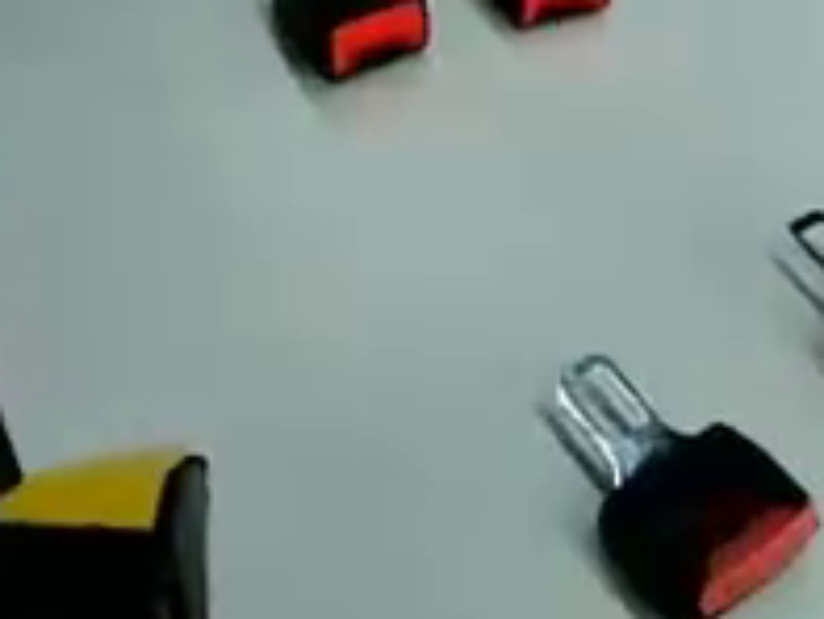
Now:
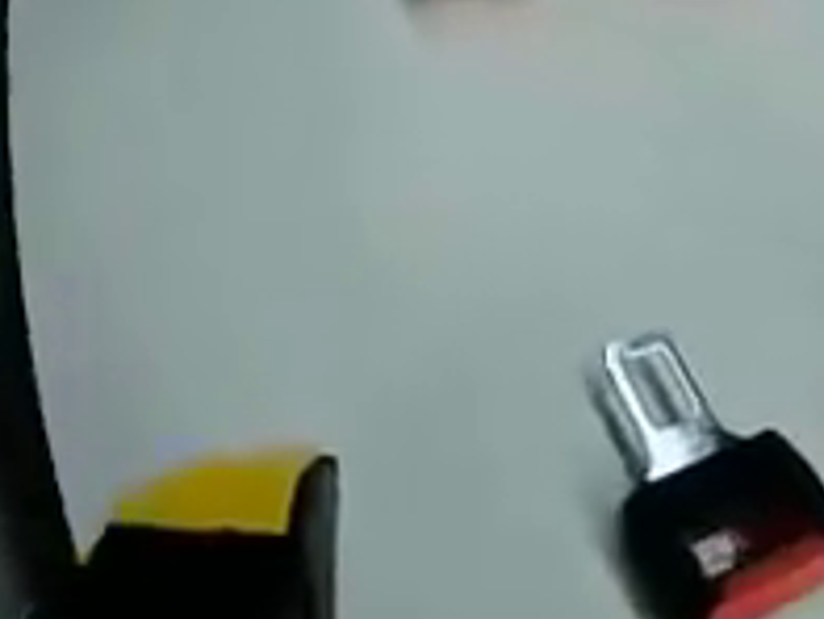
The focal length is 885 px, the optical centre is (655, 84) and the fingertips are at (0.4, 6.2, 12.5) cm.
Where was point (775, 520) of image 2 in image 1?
[739, 503]
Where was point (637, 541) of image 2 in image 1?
[616, 544]
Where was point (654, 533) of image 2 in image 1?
[630, 534]
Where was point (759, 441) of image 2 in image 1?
[709, 435]
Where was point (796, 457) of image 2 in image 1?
[748, 444]
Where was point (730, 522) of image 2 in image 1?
[698, 512]
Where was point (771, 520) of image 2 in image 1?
[735, 504]
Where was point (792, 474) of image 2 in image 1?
[748, 459]
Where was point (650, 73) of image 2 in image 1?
[542, 125]
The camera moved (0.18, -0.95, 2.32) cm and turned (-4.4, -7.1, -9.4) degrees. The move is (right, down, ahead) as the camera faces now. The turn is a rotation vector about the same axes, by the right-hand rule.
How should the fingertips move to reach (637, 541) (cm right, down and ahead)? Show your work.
Same point in image 1: (616, 544)
Lens distortion: noticeable, but triangulation still works here
With the camera's turn undone = (616, 544) rotated by (4.4, 7.1, 9.4) degrees = (658, 457)
Shift in y = 457 - 541 = -84 px
Pixels from centre = 457 - 84 = 373 px
Depth = (focal length * move down - pixels from centre * move ahead) / shift = (885 * (-0.95) - 373 * 2.32) / (-84) = (-840.75 - 865.36) / (-84) = -1706.11 / (-84) = 20.3 cm
Right of the camera ~ -0.4 cm
Down from the camera ~ 11.5 cm
Offset = (right, down, depth) - fingertips = (-0.4, 11.5, 20.3) - (0.4, 6.2, 12.5) = (-0.8, 5.3, 7.8) cm
Between the fingers? no
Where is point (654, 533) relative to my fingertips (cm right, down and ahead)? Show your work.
Same point in image 1: (630, 534)
Lens distortion: noticeable, but triangulation still works here
With the camera's turn undone = (630, 534) rotated by (4.4, 7.1, 9.4) degrees = (673, 451)
Shift in y = 451 - 533 = -82 px
Pixels from centre = 451 - 84 = 367 px
Depth = (focal length * move down - pixels from centre * move ahead) / shift = (885 * (-0.95) - 367 * 2.32) / (-82) = (-840.75 - 851.44) / (-82) = -1692.19 / (-82) = 20.6 cm
Right of the camera ~ 0.0 cm
Down from the camera ~ 11.5 cm
Offset = (right, down, depth) - fingertips = (0.0, 11.5, 20.6) - (0.4, 6.2, 12.5) = (-0.4, 5.3, 8.1) cm
Between the fingers? no
